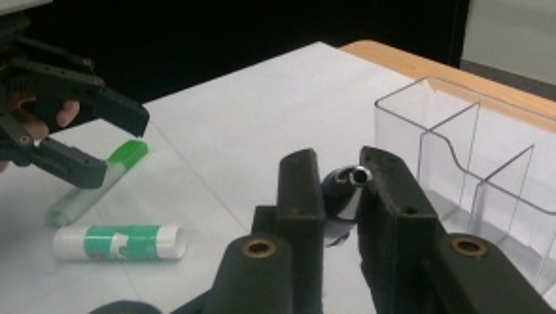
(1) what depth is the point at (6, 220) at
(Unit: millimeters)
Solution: 377
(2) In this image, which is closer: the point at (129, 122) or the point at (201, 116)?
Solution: point at (129, 122)
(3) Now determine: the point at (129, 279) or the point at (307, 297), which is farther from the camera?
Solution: point at (129, 279)
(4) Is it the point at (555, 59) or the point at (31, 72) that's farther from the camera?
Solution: point at (555, 59)
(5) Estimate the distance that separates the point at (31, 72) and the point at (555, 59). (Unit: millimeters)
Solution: 1769
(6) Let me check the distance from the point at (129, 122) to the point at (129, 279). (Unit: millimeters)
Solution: 117
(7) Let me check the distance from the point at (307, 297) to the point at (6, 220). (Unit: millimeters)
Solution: 389
